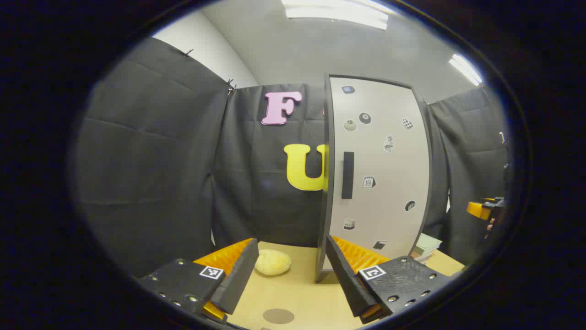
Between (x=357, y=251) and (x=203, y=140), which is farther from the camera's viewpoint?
(x=203, y=140)

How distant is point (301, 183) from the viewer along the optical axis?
860 millimetres

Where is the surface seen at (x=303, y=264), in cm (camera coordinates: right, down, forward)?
(6.5, 57.6, 61.5)

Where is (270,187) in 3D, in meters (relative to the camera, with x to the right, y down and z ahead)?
(-0.128, 0.132, 0.890)

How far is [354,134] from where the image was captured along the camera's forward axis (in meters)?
0.386

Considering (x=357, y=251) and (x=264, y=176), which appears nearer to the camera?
(x=357, y=251)

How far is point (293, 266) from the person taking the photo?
60.3 cm

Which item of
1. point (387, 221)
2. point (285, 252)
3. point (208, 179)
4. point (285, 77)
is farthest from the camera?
point (285, 77)

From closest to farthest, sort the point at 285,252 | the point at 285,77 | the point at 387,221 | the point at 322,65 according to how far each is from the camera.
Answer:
1. the point at 387,221
2. the point at 285,252
3. the point at 322,65
4. the point at 285,77

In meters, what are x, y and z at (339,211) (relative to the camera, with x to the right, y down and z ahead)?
(0.135, 0.138, 0.386)

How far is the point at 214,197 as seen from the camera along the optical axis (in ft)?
2.992

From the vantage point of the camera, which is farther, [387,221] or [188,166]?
[188,166]

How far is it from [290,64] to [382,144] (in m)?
2.443

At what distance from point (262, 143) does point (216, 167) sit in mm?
383

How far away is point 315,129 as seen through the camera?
3.008 ft

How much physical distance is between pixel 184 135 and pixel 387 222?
117.8cm

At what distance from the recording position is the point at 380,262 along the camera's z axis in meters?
0.076

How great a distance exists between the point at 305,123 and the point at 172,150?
0.900 m

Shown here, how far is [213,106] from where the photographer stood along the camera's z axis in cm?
96.7

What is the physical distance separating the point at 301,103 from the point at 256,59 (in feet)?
6.142

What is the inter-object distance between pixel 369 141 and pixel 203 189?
1.030 metres

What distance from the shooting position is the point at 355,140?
1.261 feet

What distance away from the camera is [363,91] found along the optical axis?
387mm
